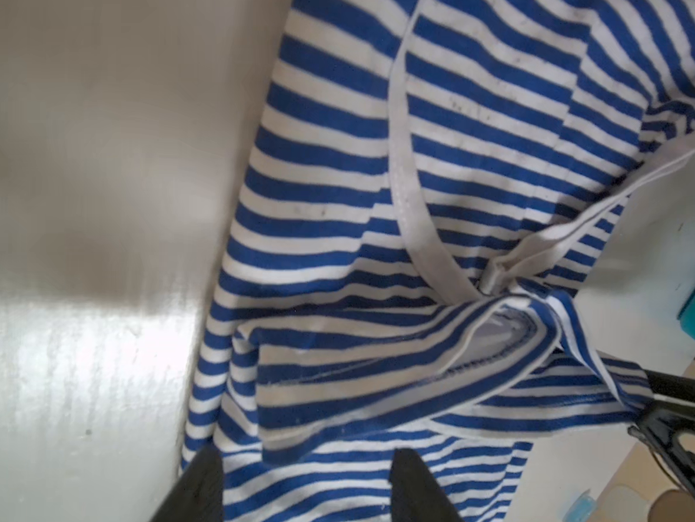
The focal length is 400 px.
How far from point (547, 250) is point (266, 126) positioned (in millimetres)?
145

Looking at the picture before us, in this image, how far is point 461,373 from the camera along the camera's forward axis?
132 mm

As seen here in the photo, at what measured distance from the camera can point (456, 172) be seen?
0.137 metres

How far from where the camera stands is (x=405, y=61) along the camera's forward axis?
0.352 feet

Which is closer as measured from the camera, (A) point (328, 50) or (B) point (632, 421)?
(A) point (328, 50)

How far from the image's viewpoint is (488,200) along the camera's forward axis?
6.01 inches

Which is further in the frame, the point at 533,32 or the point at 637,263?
the point at 637,263

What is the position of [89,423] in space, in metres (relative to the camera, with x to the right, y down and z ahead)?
(-0.074, 0.043, 0.106)

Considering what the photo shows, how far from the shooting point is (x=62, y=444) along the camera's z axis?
105mm

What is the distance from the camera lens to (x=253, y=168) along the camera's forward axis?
3.91 inches

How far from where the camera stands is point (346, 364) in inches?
4.57

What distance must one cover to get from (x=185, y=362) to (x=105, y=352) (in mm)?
23

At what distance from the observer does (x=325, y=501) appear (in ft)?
0.576

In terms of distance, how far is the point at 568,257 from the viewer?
8.22 inches

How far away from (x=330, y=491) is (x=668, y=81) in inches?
9.00

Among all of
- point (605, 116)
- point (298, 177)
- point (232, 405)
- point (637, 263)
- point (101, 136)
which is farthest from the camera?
point (637, 263)

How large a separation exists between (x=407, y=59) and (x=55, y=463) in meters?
0.145

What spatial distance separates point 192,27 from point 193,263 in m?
0.054

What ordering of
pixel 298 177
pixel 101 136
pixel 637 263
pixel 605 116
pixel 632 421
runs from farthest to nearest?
1. pixel 637 263
2. pixel 632 421
3. pixel 605 116
4. pixel 298 177
5. pixel 101 136

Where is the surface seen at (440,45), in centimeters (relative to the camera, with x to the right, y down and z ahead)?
(2.6, -5.7, 11.2)

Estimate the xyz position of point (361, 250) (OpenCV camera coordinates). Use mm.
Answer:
(4, -3, 129)

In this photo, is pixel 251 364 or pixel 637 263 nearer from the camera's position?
pixel 251 364

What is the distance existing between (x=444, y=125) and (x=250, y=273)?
0.240 feet
